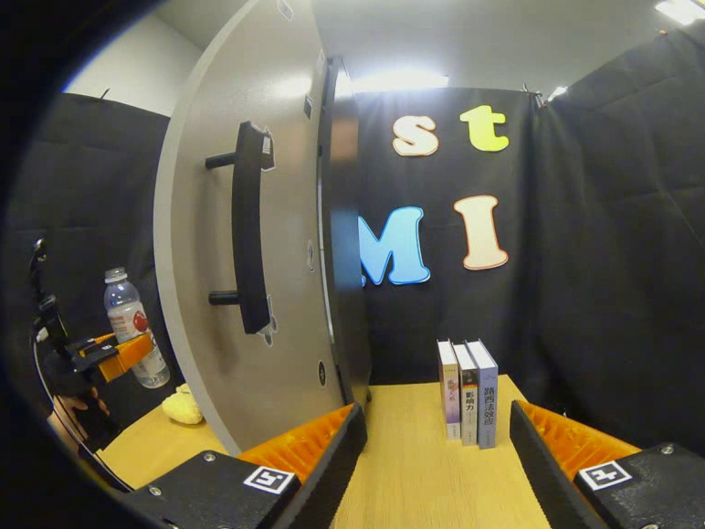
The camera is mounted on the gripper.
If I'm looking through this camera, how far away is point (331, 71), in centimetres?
Around 46.0 centimetres.
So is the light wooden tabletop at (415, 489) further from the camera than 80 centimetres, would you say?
no
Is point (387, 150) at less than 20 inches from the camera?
no
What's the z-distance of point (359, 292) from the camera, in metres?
I'd estimate 0.736 metres.
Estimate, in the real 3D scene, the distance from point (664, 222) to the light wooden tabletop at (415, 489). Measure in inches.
My estimate is 35.1 inches.
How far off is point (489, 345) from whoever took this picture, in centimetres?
It's 92.0 centimetres away.
